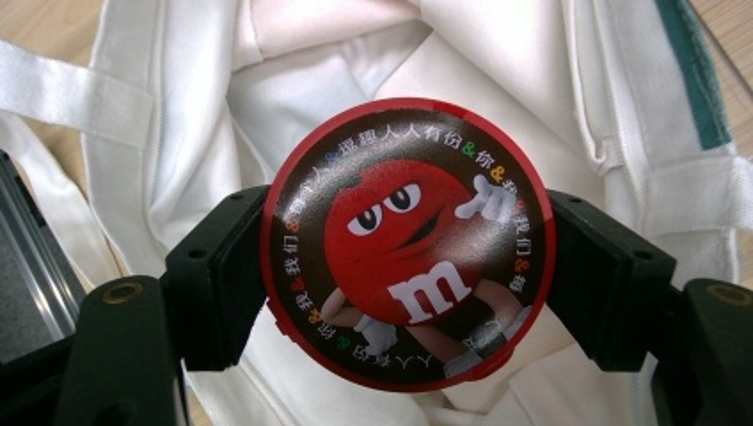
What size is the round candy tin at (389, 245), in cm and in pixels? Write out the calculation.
Real size ≈ 5.6 cm
Endpoints: (261, 245), (553, 245)
Size in the image = 553 - 261 = 292 px
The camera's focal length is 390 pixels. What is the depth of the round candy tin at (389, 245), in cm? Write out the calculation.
Depth = focal length × real size / size in the image = 390 × 5.6 / 292 = 7.5 cm
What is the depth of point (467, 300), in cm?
7.3
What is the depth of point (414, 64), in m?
0.218
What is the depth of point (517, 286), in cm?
7.3
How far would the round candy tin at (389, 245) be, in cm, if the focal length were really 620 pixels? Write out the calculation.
Depth = focal length × real size / size in the image = 620 × 5.6 / 292 = 11.9 cm
